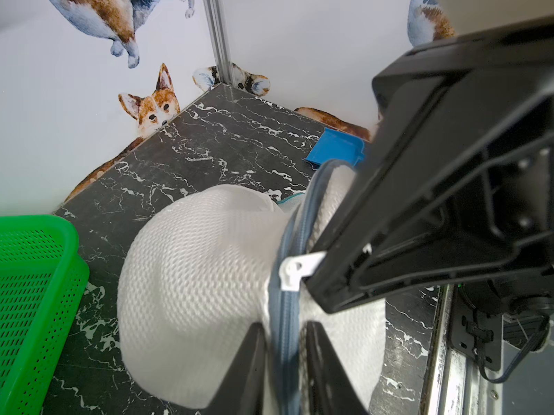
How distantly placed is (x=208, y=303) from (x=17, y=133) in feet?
1.786

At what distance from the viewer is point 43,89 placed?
0.422 metres

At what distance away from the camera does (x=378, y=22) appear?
0.459 metres

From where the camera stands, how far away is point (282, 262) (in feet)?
0.283

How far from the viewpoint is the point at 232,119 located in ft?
2.107

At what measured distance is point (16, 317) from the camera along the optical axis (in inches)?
15.09

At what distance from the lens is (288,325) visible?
3.21 inches

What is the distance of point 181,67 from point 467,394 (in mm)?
861

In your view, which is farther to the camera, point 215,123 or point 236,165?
point 215,123

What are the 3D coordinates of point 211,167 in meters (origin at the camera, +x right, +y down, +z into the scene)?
(-0.151, -0.088, 0.549)

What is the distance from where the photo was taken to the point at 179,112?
0.684 meters

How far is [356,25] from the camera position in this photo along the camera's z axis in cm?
48.5

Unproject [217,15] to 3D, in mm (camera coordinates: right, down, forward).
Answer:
(-158, -490, 628)

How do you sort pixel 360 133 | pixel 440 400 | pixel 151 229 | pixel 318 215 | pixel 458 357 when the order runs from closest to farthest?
pixel 318 215, pixel 151 229, pixel 440 400, pixel 458 357, pixel 360 133

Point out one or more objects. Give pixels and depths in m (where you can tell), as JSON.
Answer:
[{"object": "grey-blue zipper", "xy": [299, 222]}, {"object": "bag", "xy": [197, 287], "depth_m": 0.103}]

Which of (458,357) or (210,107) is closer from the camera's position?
(458,357)

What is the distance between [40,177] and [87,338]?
310mm

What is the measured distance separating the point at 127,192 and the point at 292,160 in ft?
1.203
